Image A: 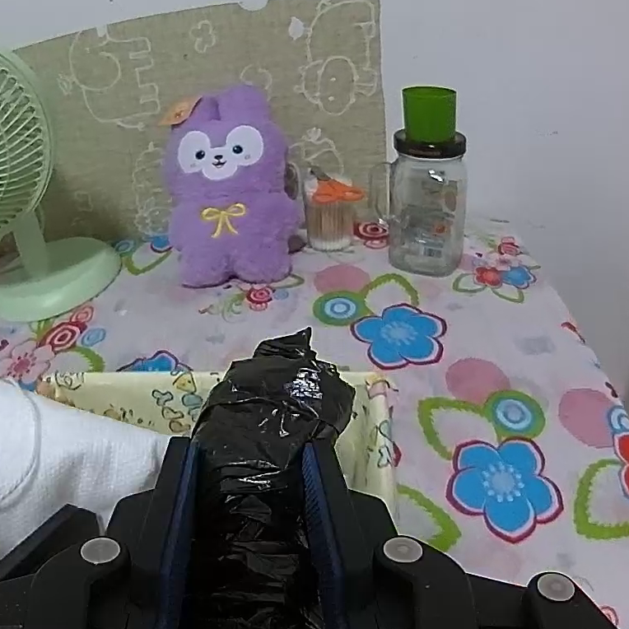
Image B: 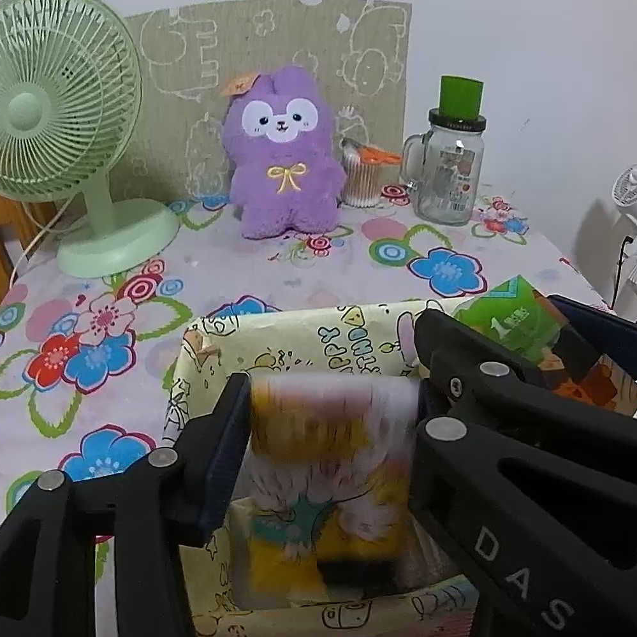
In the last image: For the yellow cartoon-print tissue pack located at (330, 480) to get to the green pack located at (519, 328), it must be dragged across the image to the right.
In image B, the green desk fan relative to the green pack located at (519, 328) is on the left.
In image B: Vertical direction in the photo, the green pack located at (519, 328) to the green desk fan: up.
